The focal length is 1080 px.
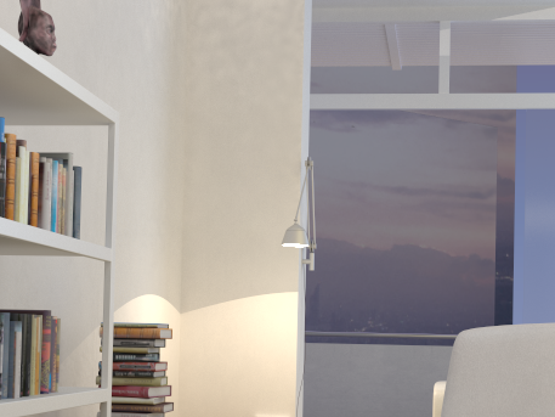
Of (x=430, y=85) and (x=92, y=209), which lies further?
(x=430, y=85)

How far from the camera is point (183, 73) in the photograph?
21.6 ft

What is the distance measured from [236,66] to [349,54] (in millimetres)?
3846

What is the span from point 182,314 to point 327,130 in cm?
817

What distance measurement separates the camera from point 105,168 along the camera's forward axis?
16.5 ft

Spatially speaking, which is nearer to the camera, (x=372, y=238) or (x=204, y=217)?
(x=204, y=217)

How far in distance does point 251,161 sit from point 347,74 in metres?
8.85

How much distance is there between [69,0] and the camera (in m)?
4.59

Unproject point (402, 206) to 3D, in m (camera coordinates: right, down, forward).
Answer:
(1.73, -0.03, 14.92)

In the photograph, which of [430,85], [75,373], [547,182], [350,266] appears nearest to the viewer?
[75,373]

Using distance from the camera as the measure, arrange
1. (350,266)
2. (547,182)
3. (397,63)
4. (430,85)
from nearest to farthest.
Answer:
(547,182)
(397,63)
(350,266)
(430,85)

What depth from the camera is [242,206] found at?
6485 millimetres

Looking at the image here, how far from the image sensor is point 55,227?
10.6 feet

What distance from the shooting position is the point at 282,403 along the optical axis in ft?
20.7

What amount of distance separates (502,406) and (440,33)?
6927 millimetres

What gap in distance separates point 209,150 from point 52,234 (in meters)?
3.52

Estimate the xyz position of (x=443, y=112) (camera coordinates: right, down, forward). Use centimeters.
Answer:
(246, -141, 1602)

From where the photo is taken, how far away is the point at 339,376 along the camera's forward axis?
9.94 meters

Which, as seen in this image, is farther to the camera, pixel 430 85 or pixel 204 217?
pixel 430 85

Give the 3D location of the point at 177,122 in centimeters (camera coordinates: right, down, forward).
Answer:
(-58, -50, 642)

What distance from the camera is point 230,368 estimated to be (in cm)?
638

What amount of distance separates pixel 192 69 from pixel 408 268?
874 centimetres

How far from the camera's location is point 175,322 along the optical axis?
6.34 metres
